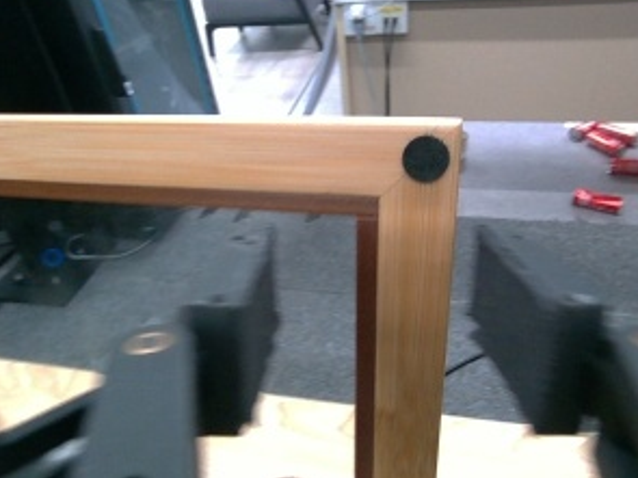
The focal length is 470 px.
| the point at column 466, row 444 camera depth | 0.3 m |
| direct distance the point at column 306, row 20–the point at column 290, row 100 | 0.6 m |
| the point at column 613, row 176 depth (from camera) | 1.7 m |
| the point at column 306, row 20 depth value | 2.7 m |
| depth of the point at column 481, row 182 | 1.7 m |
